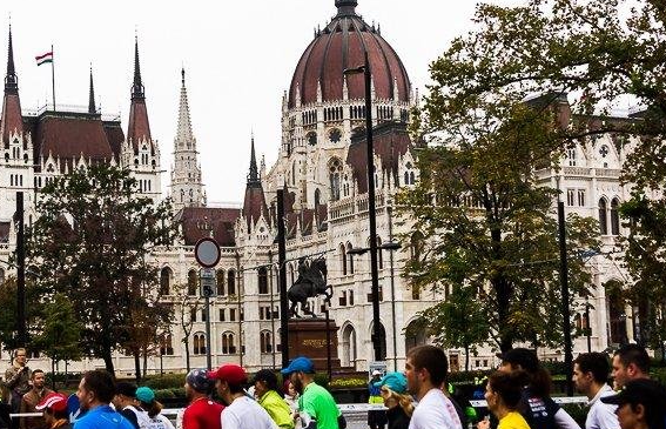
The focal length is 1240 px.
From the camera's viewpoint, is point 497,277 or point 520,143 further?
point 497,277

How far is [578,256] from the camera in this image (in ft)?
182

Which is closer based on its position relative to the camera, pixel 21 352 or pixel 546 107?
pixel 21 352

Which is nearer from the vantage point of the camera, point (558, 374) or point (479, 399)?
point (479, 399)

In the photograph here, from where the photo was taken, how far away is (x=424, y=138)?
5536 centimetres

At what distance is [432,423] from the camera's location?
712 centimetres

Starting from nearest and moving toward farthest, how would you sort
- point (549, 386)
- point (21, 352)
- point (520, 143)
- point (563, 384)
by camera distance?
point (549, 386) < point (21, 352) < point (520, 143) < point (563, 384)

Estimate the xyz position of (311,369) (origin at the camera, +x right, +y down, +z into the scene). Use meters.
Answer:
(-0.21, 1.55, 12.38)

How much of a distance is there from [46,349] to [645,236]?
3335cm

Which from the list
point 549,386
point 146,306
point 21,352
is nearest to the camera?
point 549,386

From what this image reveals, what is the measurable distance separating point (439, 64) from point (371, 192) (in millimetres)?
3438

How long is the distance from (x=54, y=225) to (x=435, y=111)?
3915 cm

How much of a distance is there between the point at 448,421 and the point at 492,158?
66.5ft

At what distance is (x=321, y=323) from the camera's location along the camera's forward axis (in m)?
48.4

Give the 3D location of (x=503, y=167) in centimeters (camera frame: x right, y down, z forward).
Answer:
(362, -100, 2690)

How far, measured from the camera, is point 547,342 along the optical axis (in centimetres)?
5538

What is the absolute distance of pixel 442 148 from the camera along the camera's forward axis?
52432 millimetres

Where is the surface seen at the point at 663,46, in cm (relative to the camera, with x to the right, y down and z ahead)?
(654, -333, 2534)

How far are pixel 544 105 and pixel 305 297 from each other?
18.2 meters

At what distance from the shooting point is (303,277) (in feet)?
143

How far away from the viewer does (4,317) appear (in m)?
76.1

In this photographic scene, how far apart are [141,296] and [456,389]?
2163 inches

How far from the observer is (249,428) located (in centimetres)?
948
